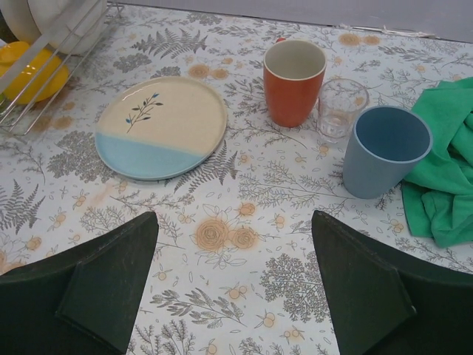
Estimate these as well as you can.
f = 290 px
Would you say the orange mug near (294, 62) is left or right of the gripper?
Right.
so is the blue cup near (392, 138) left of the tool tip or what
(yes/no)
No.
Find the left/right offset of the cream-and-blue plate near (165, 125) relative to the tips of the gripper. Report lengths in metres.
Left 0.114 metres.
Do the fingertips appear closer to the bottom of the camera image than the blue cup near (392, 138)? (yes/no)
Yes.
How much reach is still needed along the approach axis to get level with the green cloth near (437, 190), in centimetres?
12.5 centimetres.
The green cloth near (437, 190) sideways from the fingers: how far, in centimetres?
Right 23.3 centimetres.
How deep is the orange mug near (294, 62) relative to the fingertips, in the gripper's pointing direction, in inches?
12.2 inches.
